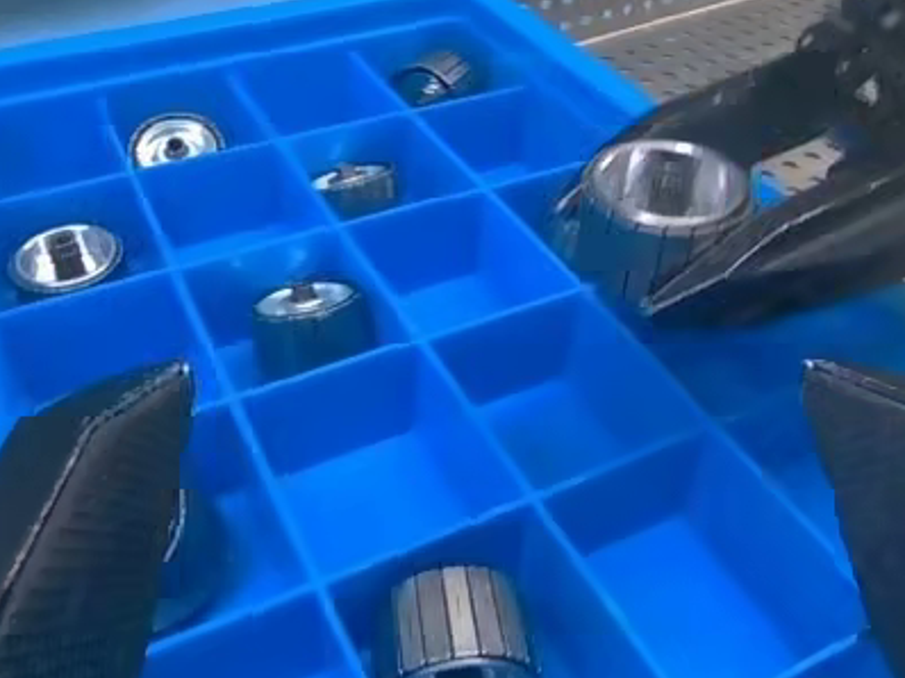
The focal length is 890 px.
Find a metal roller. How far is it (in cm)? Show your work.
Position in the image: (455, 665)
Endpoints: (376, 649), (533, 649)
Size in the image = 533 - 376 = 157 px
Physical size ≈ 3.3 cm
Depth = focal length · physical size / size in the image = 890 · 3.3 / 157 = 18.7 cm
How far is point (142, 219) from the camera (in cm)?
28.8
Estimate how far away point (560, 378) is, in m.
0.27
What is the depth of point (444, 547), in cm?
20.1
